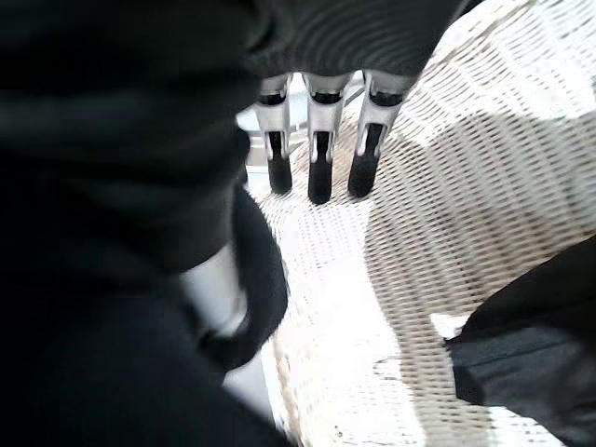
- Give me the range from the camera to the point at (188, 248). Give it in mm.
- 73 millimeters
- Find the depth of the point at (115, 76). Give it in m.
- 0.05 meters
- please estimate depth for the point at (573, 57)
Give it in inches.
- 8 inches
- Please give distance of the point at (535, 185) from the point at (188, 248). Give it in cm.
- 27 centimeters
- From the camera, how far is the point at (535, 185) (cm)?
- 22 centimeters
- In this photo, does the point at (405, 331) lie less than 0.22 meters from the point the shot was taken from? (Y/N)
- N
